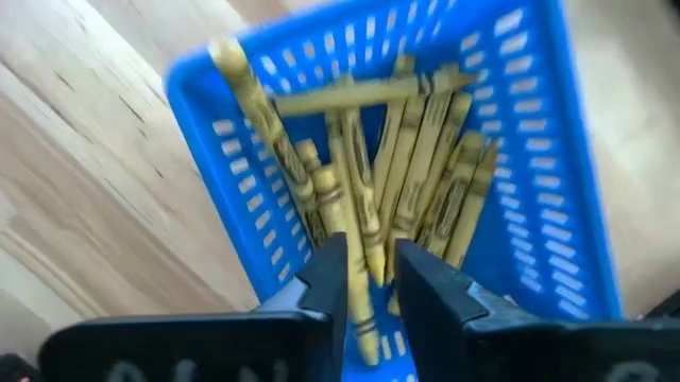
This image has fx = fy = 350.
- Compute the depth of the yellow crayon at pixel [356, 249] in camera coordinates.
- around 12.6 cm
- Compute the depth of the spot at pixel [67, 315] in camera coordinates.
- around 17.4 cm
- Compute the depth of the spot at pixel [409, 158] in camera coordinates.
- around 14.9 cm
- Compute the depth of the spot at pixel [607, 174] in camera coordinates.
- around 16.5 cm
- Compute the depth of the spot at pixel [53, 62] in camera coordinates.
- around 14.7 cm
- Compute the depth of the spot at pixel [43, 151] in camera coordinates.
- around 15.6 cm
